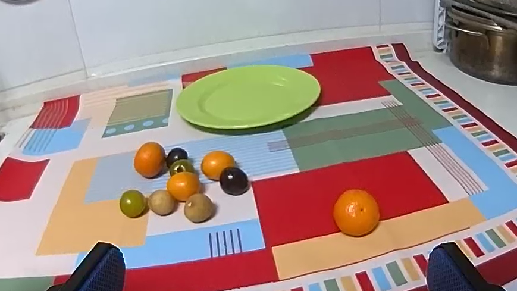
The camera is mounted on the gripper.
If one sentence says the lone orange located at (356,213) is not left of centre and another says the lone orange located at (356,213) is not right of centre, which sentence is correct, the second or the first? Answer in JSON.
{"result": "the first"}

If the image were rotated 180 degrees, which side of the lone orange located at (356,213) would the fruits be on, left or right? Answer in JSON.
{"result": "right"}

